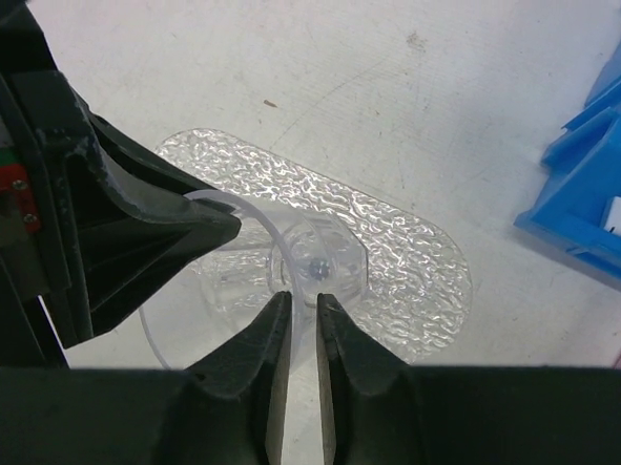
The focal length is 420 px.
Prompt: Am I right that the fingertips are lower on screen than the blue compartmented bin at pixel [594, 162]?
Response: Yes.

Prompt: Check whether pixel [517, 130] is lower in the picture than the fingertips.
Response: No.

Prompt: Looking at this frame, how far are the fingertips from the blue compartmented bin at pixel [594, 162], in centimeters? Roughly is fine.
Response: The blue compartmented bin at pixel [594, 162] is 18cm away.

